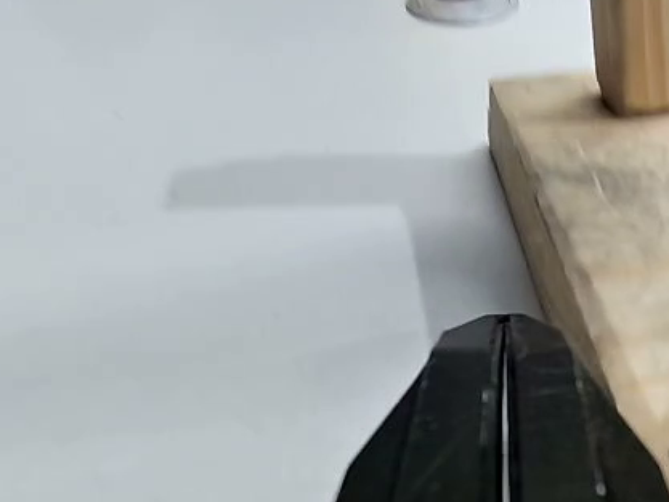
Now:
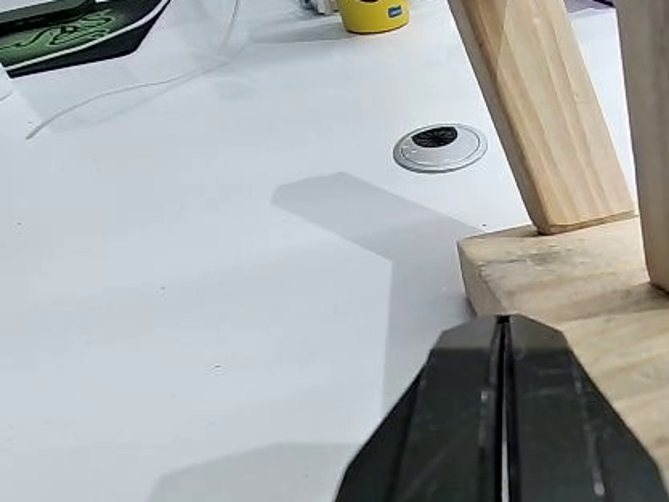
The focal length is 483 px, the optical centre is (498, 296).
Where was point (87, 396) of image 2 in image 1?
[9, 217]
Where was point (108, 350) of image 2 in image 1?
[42, 171]
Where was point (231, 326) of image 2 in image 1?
[198, 155]
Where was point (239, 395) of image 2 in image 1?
[202, 225]
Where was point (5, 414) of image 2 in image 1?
out of view
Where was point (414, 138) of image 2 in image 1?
out of view
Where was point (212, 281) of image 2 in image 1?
[178, 111]
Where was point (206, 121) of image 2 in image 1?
out of view
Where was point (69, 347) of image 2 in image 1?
out of view
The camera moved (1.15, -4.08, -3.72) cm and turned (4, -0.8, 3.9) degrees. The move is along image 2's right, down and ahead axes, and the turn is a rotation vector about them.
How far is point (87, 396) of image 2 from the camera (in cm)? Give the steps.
Match in image 1: (9, 217)
Lens distortion: small
Corrected for the turn = (9, 217) rotated by (-4, 0.8, -3.9) degrees = (23, 285)
Parallax in y = 285 − 396 = -111 px
Pixels from centre = 285 − 296 = -11 px
Depth = (focal length × move down − pixels from centre × move ahead) ÷ parallax = (483 × (-4.08) − (-11) × (-3.72)) ÷ (-111) = (-1970.64 − 40.92) ÷ (-111) = -2011.56 ÷ (-111) = 18.1 cm
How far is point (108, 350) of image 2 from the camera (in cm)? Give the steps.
Match in image 1: (42, 171)
Lens distortion: small
Corrected for the turn = (42, 171) rotated by (-4, 0.8, -3.9) degrees = (54, 238)
Parallax in y = 238 − 350 = -112 px
Pixels from centre = 238 − 296 = -58 px
Depth = (focal length × move down − pixels from centre × move ahead) ÷ parallax = (483 × (-4.08) − (-58) × (-3.72)) ÷ (-112) = (-1970.64 − 215.76) ÷ (-112) = -2186.4 ÷ (-112) = 19.5 cm
